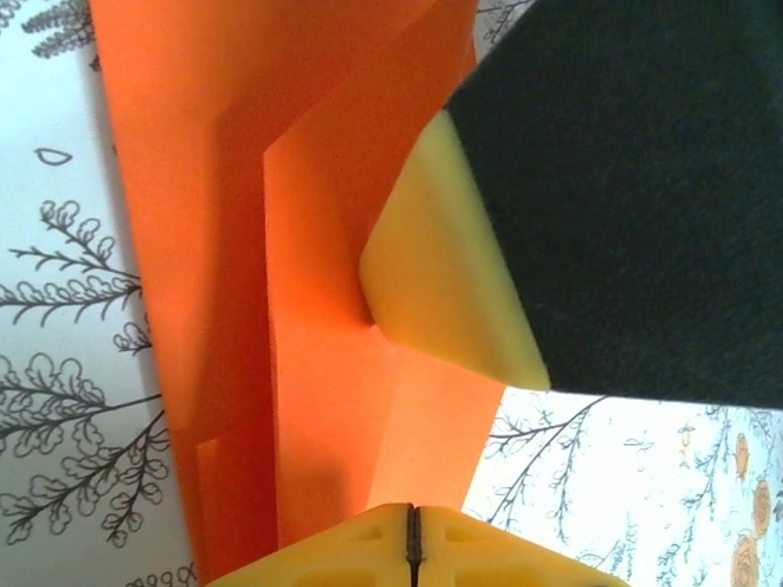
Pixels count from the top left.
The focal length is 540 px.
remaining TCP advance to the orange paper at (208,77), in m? Approximately 0.033 m
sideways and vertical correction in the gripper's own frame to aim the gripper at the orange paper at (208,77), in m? 0.035 m to the left, 0.071 m up
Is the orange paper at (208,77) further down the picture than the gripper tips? Nope
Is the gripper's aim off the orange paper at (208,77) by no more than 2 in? Nope
